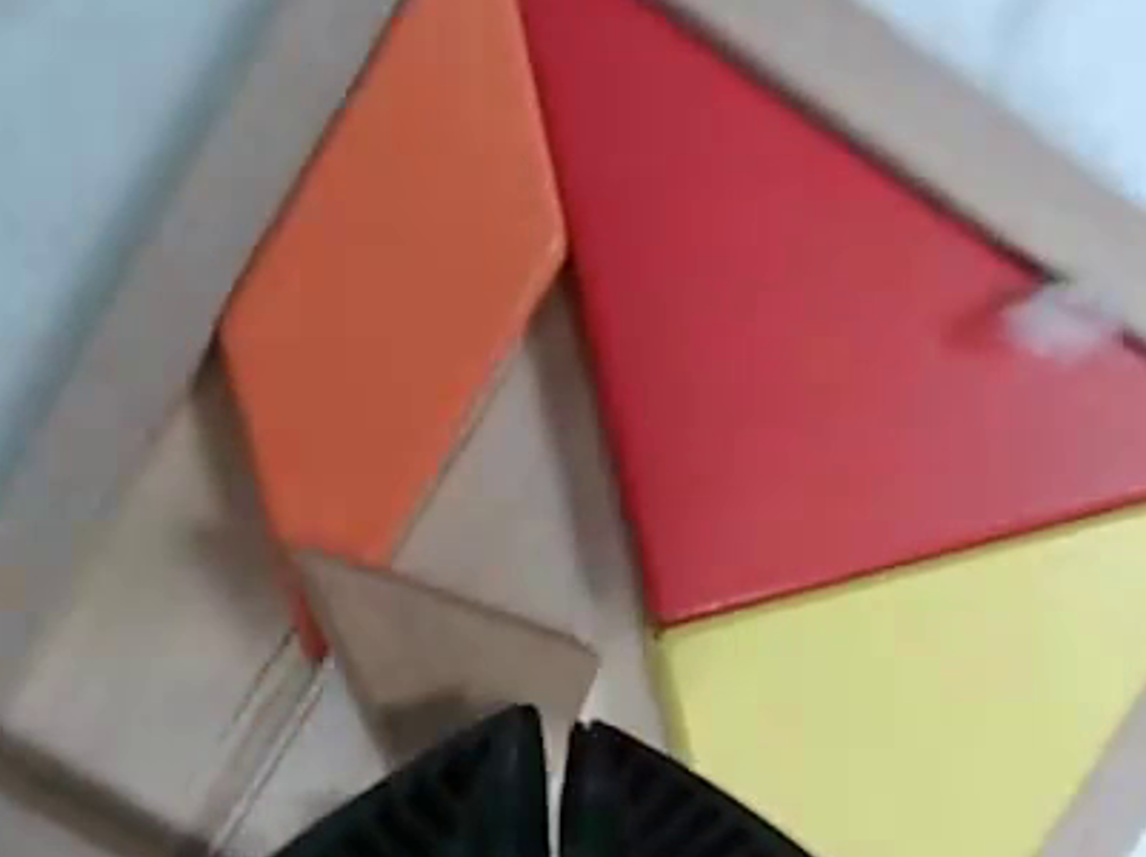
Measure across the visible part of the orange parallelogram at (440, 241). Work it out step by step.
True size ≈ 2.4 cm
Opposite edges: (308, 166), (541, 299)
Size in pixels = √((541 - 308)² + (299 - 166)²) = 268 px
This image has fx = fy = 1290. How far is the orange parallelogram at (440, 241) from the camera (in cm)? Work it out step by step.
Distance from the camera = focal length · true size / size in pixels = 1290 · 2.4 / 268 = 11.6 cm
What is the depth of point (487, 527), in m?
0.13
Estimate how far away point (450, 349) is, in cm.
12.2
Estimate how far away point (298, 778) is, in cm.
13.3
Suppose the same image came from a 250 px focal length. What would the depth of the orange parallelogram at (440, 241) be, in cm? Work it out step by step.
Distance from the camera = focal length · true size / size in pixels = 250 · 2.4 / 268 = 2.2 cm
